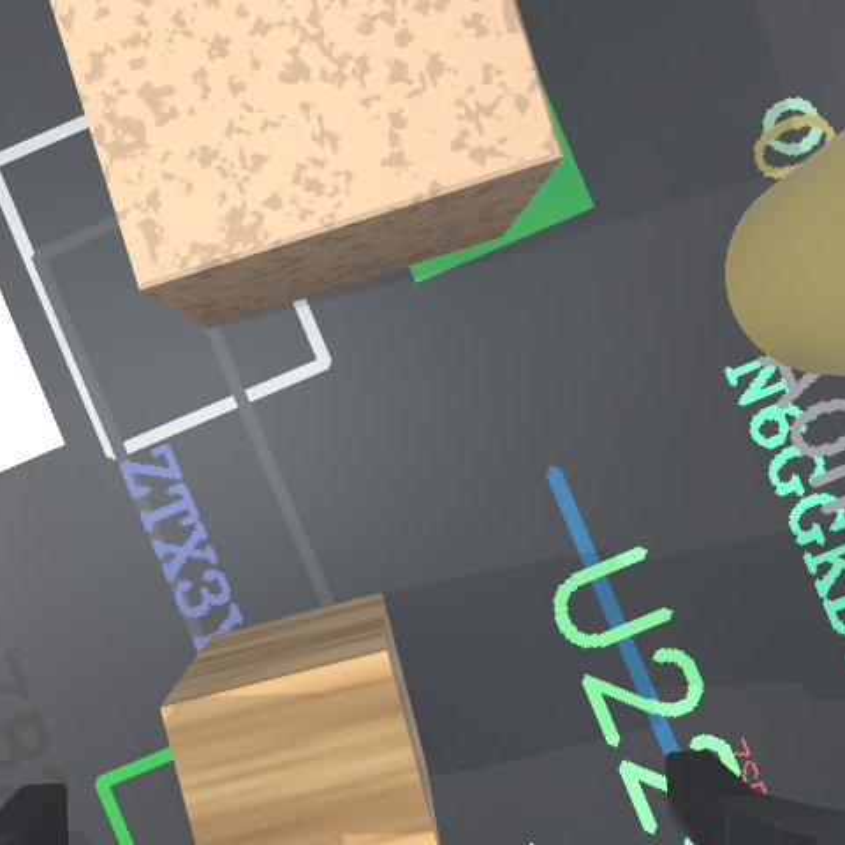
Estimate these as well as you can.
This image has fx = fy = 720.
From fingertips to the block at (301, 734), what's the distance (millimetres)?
19 millimetres.

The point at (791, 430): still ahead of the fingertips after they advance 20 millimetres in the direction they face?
Yes.

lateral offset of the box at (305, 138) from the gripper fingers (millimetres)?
10 millimetres left.

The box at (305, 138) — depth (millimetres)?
112 millimetres.

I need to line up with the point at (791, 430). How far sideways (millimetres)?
97 millimetres right.

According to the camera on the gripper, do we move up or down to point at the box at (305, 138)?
Up.

